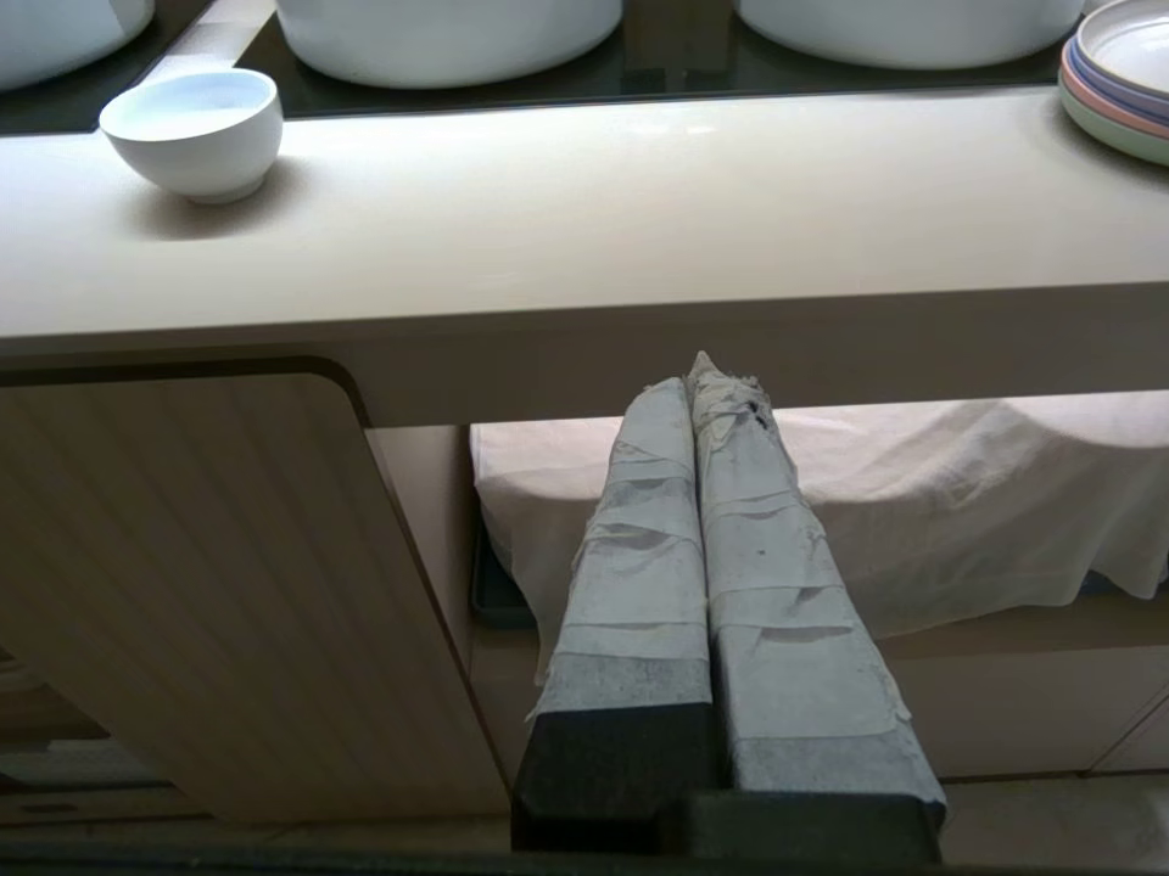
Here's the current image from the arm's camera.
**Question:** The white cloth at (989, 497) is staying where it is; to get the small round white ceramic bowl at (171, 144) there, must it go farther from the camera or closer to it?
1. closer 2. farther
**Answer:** 2

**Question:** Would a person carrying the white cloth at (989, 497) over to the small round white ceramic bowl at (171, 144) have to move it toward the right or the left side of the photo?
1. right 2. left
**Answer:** 2

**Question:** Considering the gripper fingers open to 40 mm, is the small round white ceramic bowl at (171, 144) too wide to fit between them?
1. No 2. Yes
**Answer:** 2

